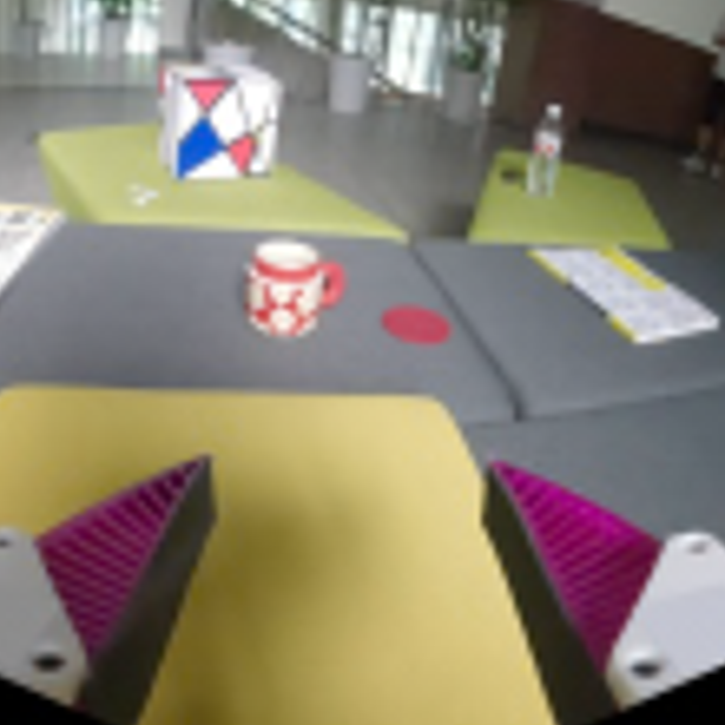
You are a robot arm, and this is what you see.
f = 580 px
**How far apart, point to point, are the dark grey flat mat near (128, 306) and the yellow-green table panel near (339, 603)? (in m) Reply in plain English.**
Straight-line distance, the dark grey flat mat near (128, 306) to the yellow-green table panel near (339, 603): 0.483 m.

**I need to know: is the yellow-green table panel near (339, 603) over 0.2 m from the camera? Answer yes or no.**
yes

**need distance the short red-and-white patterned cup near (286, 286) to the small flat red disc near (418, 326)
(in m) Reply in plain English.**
The distance separating the short red-and-white patterned cup near (286, 286) and the small flat red disc near (418, 326) is roughly 0.195 m.

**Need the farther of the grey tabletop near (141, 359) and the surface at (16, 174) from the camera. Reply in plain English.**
Of the grey tabletop near (141, 359) and the surface at (16, 174), the one sitting further away is the surface at (16, 174).

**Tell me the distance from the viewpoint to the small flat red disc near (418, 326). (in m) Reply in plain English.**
The camera sees the small flat red disc near (418, 326) at a depth of 0.755 m.

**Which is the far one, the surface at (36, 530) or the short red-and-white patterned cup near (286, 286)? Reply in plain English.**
Of the surface at (36, 530) and the short red-and-white patterned cup near (286, 286), the camera is farther from the short red-and-white patterned cup near (286, 286).

